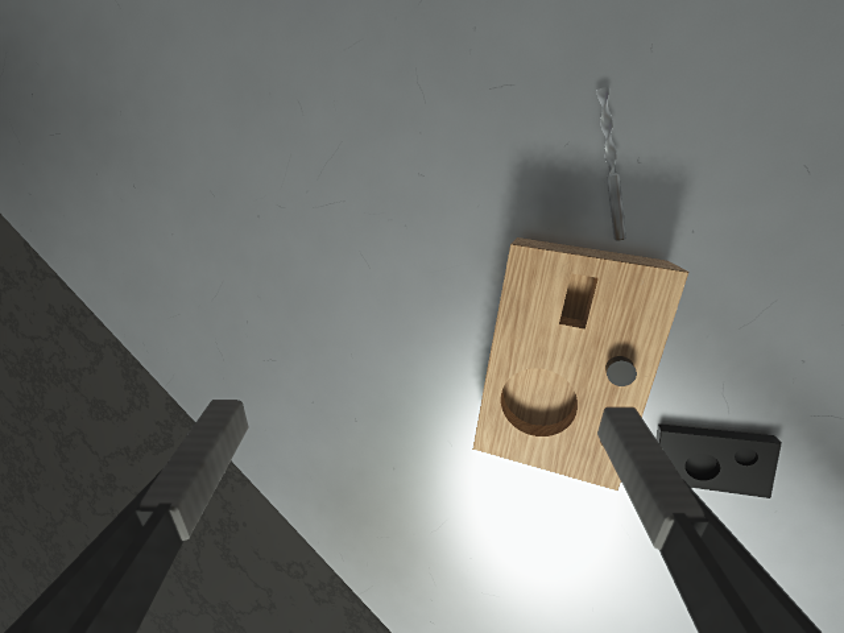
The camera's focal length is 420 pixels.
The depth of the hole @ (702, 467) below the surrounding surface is 0.3 inches.
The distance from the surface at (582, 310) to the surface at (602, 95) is 4.6 inches.
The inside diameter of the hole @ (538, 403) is 1.7 inches.
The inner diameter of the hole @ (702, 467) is 0.7 inches.
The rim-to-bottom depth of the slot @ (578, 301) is 0.7 inches.
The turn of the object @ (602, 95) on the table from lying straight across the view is 77°.
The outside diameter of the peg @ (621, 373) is 0.6 inches.
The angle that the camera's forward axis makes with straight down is 23°.
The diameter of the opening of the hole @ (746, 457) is 0.5 inches.
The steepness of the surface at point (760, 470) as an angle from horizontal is 1°.
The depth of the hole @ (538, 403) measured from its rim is 0.5 inches.
